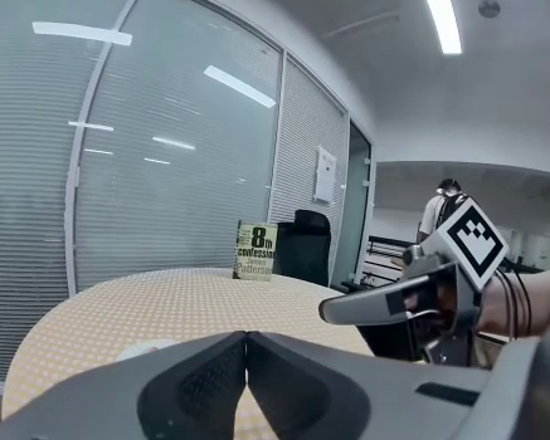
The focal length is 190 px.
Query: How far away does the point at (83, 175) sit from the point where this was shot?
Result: Around 53 cm.
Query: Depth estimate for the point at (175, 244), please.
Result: Around 85 cm.
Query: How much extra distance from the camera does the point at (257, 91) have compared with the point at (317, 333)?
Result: Around 71 cm.
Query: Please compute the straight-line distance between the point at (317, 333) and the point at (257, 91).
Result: Around 137 cm.
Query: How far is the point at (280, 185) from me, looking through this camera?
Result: Around 135 cm.
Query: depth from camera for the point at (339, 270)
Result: Around 249 cm.
